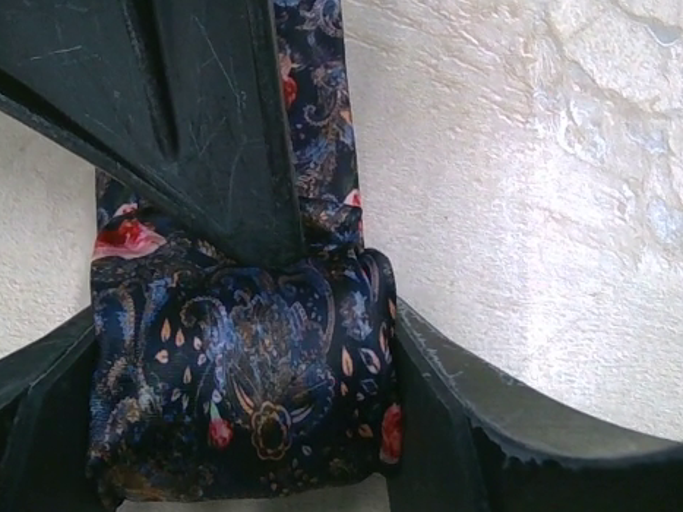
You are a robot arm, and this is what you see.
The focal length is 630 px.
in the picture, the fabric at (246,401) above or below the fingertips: below
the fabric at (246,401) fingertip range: 4 centimetres
